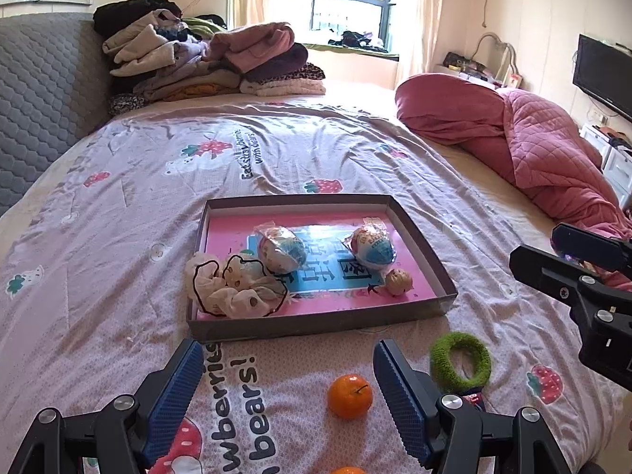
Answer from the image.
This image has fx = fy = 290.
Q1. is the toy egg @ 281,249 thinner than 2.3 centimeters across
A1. No.

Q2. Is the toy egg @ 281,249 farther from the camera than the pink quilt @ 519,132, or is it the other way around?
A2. pink quilt

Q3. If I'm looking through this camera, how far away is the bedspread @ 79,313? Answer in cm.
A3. 28.4

